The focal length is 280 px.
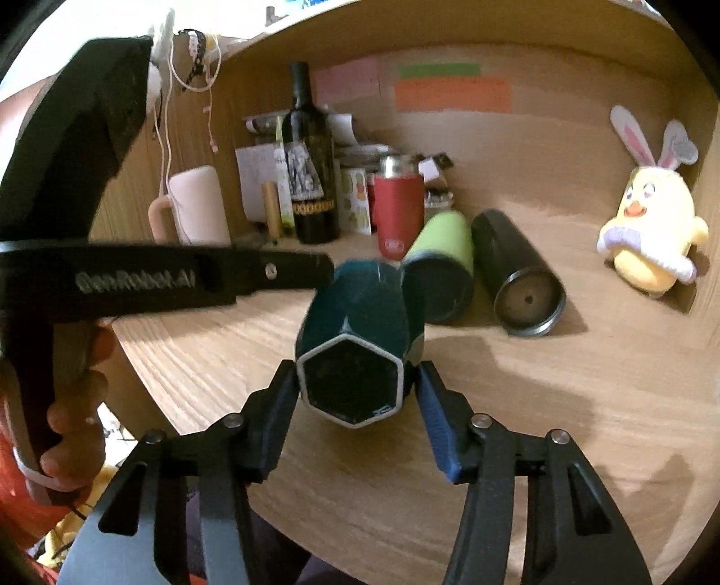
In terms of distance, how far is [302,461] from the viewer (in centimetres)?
13.2

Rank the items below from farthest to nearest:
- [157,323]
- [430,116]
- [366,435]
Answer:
1. [430,116]
2. [157,323]
3. [366,435]

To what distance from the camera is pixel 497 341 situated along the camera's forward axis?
7.95 inches

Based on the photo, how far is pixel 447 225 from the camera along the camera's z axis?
270mm

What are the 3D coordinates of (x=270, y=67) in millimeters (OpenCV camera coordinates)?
(-185, -504, 424)

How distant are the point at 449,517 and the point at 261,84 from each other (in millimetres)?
693

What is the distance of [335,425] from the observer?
6.01 inches

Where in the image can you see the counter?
(600, 398)

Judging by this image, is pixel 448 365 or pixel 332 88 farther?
pixel 332 88

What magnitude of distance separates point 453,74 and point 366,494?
552 mm

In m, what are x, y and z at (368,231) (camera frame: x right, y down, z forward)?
(0.023, -0.112, 0.454)

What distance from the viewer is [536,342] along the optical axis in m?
0.19

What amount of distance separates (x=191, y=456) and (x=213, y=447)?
0.035ft

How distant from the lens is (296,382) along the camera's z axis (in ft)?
0.36

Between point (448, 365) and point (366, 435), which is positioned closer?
point (366, 435)

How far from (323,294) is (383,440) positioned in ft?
0.29

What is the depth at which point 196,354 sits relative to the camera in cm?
21.5

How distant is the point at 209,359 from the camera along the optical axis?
0.21 meters
